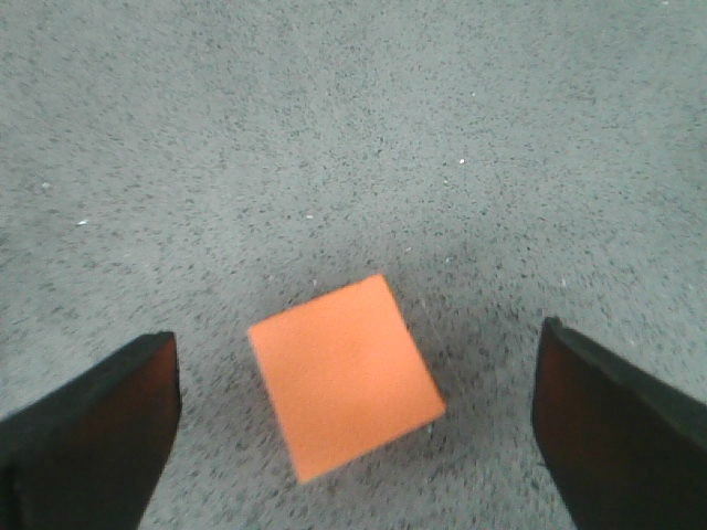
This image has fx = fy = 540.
What's the camera's distance to the spot at (307,336)?
(A) 54.4 cm
(B) 21.0 cm
(C) 13.0 cm
(D) 33.8 cm
B

What's farther from the viewpoint: the spot at (542,416) or the spot at (181,322)?
(A) the spot at (181,322)
(B) the spot at (542,416)
A

20 cm: is the spot at (12,155) farther than that from the camera?
(A) Yes
(B) No
A

Which would the camera see as farther away: the spot at (56,414) or the spot at (188,82)?
(A) the spot at (188,82)
(B) the spot at (56,414)
A

How far into the scene is the spot at (407,156), counting from the camera?
(A) 32.7 cm
(B) 61.6 cm
A

I want to know how far the spot at (542,416) is from the spot at (407,156).
(A) 35.1 cm
(B) 23.9 cm
B

Quick check: how far is the spot at (188,82) from the spot at (307,336)?
(A) 37.5 cm
(B) 68.7 cm
(C) 20.5 cm
C

